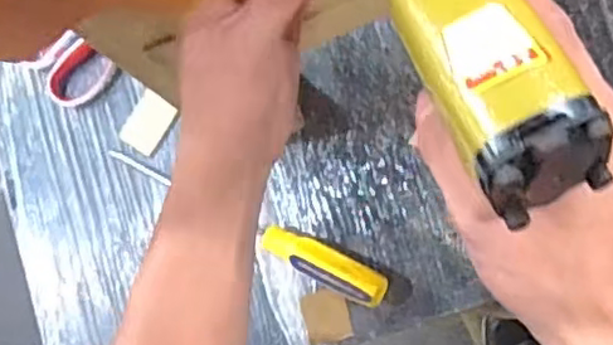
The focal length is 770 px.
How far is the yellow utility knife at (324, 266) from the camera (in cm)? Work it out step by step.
Edge pixels: (264, 228), (386, 297)
True size across the view: about 12.0 cm
Size in the image = sqrt((386 - 264)^2 + (297 - 228)^2) = 140 px
Distance = focal length * true size / size in the image = 770 * 12.0 / 140 = 66.0 cm
